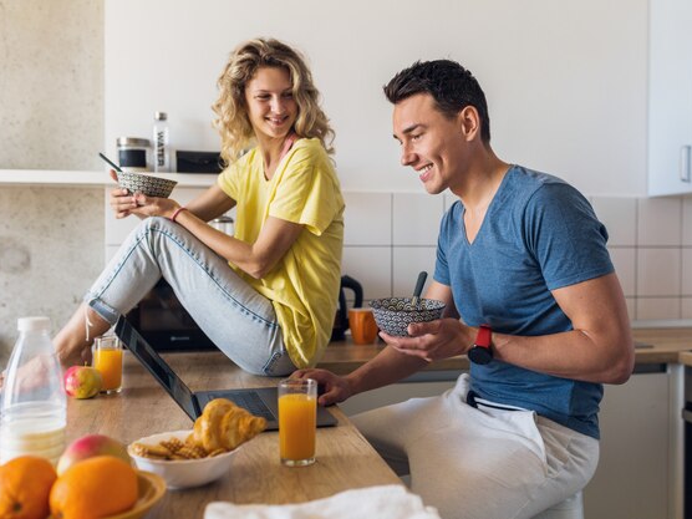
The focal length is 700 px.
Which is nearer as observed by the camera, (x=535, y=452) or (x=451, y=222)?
(x=535, y=452)

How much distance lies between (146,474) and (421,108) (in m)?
0.93

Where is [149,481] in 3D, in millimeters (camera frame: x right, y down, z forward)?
(-206, 233, 743)

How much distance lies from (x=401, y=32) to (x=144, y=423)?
177 cm

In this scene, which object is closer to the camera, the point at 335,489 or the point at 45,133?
the point at 335,489

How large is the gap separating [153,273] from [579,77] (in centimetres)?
179

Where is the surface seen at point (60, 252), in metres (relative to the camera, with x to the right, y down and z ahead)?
(-0.97, -0.03, 2.41)

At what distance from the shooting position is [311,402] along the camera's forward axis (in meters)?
0.97

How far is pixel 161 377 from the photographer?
111 centimetres

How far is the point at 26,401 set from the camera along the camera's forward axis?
3.37ft

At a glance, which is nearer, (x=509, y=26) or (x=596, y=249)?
(x=596, y=249)

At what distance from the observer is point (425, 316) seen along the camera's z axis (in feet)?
3.84

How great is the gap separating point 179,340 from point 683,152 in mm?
1844

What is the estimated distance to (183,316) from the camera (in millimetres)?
2043

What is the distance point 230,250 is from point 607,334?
858mm

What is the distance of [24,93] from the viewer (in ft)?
7.83

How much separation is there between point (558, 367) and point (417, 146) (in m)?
0.52

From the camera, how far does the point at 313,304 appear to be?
169 cm

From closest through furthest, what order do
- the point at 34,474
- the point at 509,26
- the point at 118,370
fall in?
the point at 34,474
the point at 118,370
the point at 509,26

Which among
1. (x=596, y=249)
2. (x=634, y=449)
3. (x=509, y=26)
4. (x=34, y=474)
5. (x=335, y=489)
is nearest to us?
(x=34, y=474)

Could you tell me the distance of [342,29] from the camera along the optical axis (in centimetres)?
243

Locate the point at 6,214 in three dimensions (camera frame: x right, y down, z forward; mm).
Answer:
(-1135, -150, 2376)

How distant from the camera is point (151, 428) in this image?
113 centimetres
